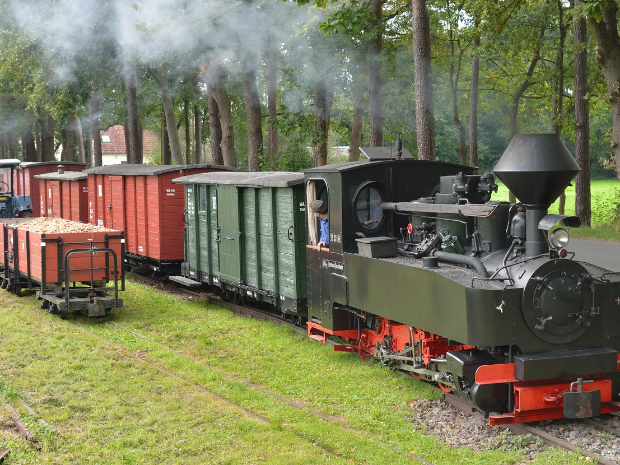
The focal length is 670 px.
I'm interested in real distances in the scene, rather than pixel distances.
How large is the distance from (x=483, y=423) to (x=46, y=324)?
24.9 ft

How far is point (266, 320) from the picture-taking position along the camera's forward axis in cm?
1150

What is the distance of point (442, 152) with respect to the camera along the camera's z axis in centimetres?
5076

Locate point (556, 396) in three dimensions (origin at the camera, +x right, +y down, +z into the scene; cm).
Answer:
(238, 158, 643)

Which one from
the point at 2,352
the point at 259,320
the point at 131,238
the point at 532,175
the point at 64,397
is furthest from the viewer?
the point at 131,238

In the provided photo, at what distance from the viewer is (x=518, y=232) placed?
663 cm

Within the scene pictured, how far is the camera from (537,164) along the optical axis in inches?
243

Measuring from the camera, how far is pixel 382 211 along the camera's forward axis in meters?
8.62

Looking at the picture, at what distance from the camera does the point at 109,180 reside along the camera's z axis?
17.5m

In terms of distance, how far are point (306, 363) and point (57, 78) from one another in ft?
70.3

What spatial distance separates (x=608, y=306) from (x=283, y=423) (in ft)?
11.3

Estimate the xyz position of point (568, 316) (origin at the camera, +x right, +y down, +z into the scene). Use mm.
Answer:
(2480, 808, 6381)

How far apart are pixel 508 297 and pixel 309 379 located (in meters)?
3.04

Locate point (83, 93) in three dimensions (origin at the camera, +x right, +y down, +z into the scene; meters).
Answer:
(-9.23, -5.66, 27.40)

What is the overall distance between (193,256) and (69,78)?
1537cm

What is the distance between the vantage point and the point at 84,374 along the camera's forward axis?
8.36m

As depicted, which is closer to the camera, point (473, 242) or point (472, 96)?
point (473, 242)

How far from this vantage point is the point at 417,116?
13.4 m

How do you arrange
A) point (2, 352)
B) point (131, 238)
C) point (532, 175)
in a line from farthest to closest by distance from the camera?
point (131, 238), point (2, 352), point (532, 175)

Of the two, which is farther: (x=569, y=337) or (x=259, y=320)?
(x=259, y=320)

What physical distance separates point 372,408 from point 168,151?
115 feet

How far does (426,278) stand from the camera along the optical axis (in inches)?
270

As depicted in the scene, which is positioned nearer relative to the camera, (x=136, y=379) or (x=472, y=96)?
(x=136, y=379)
